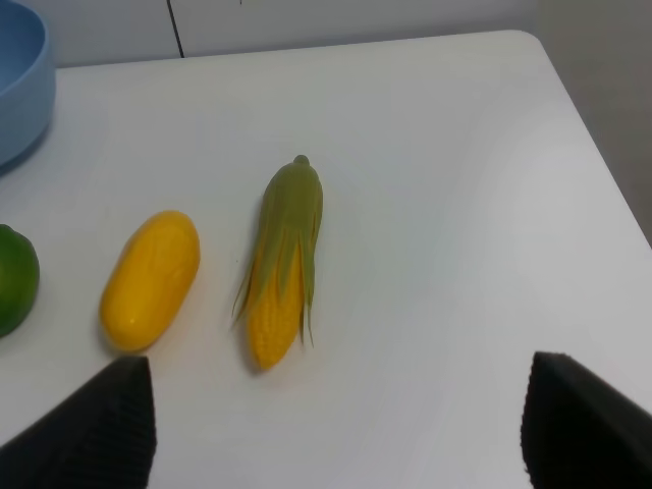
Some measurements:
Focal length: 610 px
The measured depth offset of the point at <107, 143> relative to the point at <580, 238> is 10.3 cm.
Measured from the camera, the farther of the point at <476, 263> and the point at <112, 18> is the point at <112, 18>.
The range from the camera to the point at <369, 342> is 43.8 cm.
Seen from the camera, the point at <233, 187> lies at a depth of 54.2 cm.
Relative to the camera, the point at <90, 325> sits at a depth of 45.8 cm.
